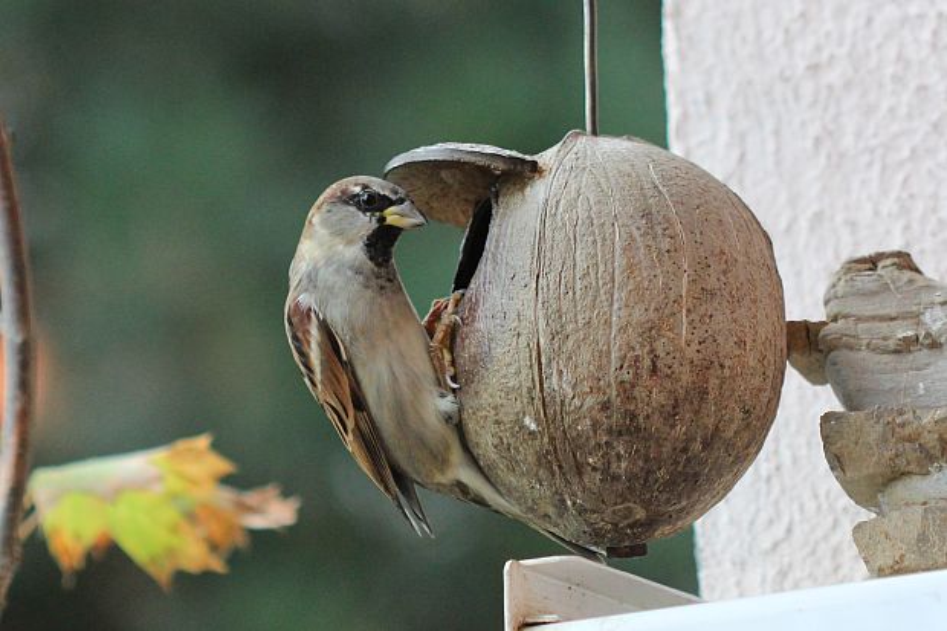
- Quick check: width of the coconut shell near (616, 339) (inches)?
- roughly 4.4 inches
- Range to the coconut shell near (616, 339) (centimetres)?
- roughly 62.3 centimetres
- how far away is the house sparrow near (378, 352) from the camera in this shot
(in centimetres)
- roughly 69.1 centimetres
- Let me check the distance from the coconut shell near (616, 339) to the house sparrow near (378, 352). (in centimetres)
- roughly 9.5 centimetres
